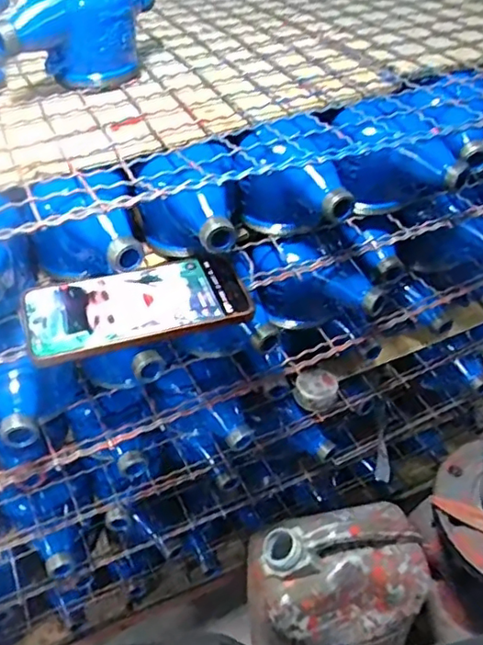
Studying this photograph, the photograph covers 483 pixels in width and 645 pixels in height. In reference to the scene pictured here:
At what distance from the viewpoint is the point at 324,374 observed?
0.616 meters

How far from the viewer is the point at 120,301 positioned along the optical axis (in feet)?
1.416

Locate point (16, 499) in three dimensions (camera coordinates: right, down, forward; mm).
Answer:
(-212, 167, 545)

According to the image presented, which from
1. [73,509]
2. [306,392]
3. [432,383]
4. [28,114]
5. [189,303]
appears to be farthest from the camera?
[432,383]

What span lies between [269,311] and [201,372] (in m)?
0.087

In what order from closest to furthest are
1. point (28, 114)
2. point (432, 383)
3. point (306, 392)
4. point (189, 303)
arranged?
point (189, 303) < point (28, 114) < point (306, 392) < point (432, 383)

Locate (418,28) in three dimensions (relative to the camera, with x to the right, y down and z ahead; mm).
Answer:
(181, -301, 601)

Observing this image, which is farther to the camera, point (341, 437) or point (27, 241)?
point (341, 437)

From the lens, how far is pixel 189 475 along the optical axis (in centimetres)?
55.8

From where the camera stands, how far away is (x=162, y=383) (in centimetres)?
54.8

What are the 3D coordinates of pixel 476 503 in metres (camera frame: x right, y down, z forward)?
(0.288, 0.222, 0.714)

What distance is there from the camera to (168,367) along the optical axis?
0.537 m

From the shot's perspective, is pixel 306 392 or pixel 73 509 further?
pixel 306 392

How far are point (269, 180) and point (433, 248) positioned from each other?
8.73 inches

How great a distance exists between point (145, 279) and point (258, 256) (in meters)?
0.121

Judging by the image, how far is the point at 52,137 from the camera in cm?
45.3

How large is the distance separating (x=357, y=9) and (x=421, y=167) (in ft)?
0.904

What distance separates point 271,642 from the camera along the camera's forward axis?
0.669m

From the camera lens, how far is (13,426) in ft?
1.323

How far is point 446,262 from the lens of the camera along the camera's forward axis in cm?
60.5

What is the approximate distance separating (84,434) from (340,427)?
1.043 ft

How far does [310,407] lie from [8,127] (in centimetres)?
38.4

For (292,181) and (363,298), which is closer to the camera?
(292,181)
